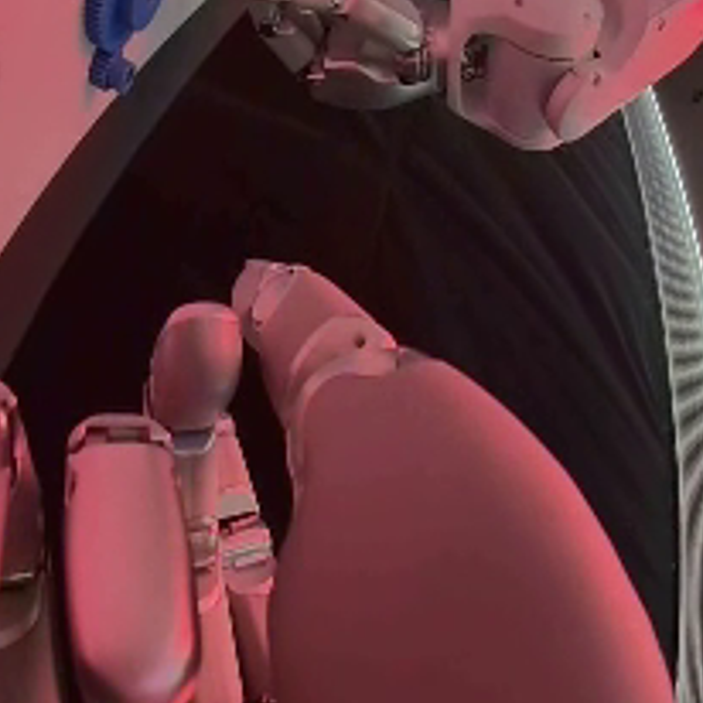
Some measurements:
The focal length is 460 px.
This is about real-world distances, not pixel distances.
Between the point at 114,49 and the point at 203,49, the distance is 28.2cm.
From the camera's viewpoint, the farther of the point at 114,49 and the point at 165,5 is the point at 165,5.
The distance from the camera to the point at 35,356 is 31.6cm.
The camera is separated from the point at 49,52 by 16.8cm.
